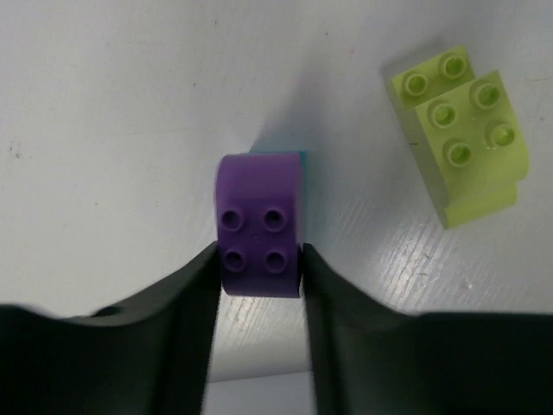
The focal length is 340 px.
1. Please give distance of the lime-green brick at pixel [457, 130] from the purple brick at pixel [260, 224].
It comes to 8.0 centimetres.
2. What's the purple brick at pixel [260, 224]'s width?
3.0 centimetres
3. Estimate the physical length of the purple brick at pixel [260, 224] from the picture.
It comes to about 5.6 centimetres.
